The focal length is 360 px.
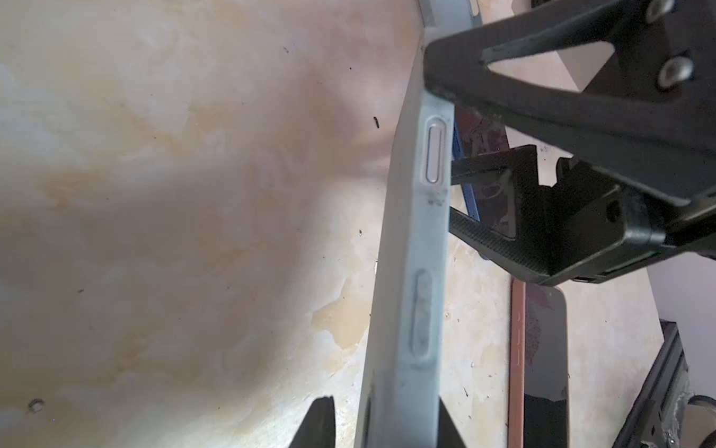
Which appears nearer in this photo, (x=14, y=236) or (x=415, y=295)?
(x=415, y=295)

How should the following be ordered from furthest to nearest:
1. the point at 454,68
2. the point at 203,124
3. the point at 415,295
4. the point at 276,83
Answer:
the point at 276,83
the point at 203,124
the point at 454,68
the point at 415,295

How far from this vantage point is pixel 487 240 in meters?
0.167

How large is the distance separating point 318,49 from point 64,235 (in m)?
0.145

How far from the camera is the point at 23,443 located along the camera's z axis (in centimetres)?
11.0

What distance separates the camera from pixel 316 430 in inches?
3.10

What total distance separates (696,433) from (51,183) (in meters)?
0.697

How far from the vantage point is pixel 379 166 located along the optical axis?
0.215 metres

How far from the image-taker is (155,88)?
0.145m

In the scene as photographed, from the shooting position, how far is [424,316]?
76mm

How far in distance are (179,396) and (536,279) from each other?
15.8 cm

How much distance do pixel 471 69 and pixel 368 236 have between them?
0.378 ft

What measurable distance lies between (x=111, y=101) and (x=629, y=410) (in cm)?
54.9

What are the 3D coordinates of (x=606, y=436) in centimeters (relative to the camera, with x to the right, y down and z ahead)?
(25.3, 20.1, 35.5)

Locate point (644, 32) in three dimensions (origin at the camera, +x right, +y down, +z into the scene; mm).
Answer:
(83, -52, 99)

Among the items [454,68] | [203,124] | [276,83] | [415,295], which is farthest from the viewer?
[276,83]

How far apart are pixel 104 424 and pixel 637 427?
0.504 metres

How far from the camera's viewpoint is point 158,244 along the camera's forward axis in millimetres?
138

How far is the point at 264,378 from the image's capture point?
0.509 ft

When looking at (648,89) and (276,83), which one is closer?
(648,89)

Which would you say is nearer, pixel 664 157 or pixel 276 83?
pixel 664 157

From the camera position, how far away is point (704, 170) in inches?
3.18

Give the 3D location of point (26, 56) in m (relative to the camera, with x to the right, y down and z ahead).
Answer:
(-0.111, -0.053, 0.123)
